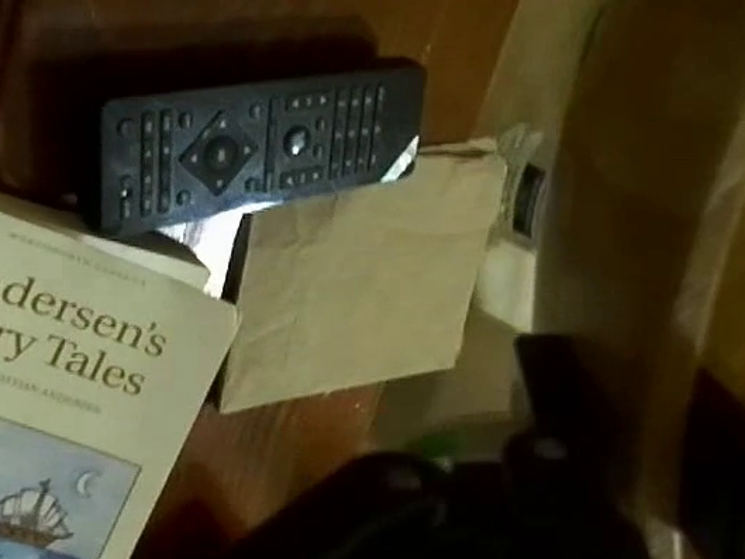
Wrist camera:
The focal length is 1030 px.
Q1. How wide is the remote, for grasping purposes?
A1. I'd estimate 5.1 centimeters.

Q2. I'd like the distance from the camera to the remote.
A2. About 40.2 centimeters.

